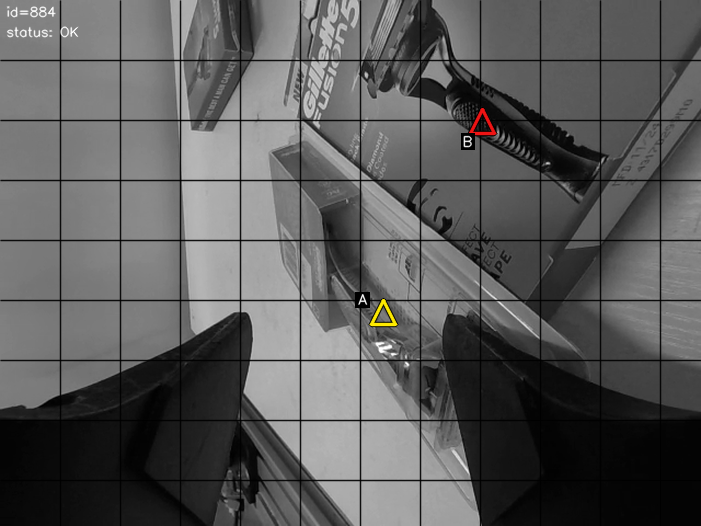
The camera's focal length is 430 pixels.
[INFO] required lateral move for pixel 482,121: Right
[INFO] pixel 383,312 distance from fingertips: 4.6 cm
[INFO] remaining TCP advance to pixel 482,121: 3.7 cm
